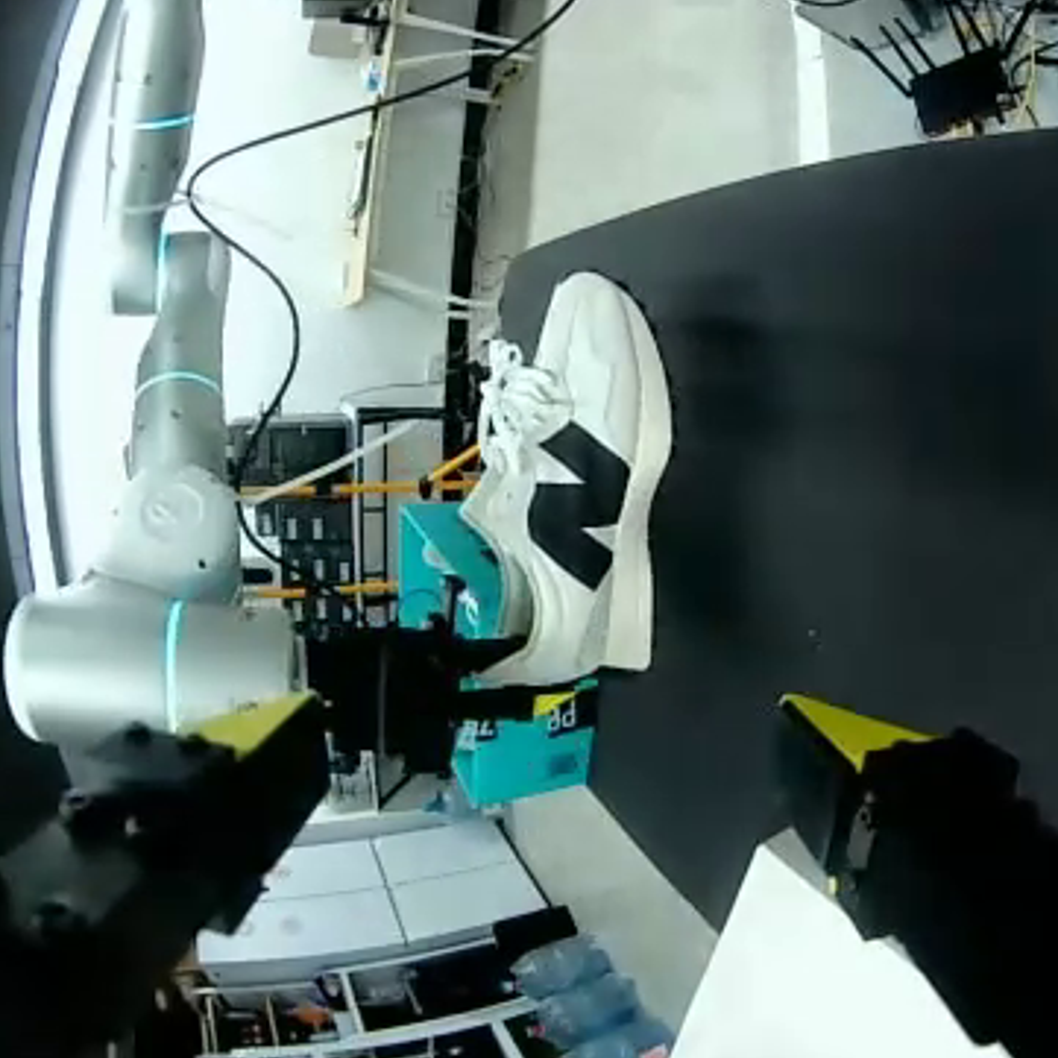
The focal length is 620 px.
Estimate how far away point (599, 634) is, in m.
0.403
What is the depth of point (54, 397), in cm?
254.4
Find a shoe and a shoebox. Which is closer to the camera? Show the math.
Shoe: at (575, 417), depth ≈ 39.2 cm
Shoebox: at (511, 760), depth ≈ 68.1 cm
Depths: 39.2 < 68.1
Closer: shoe
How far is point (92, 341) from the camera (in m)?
2.598
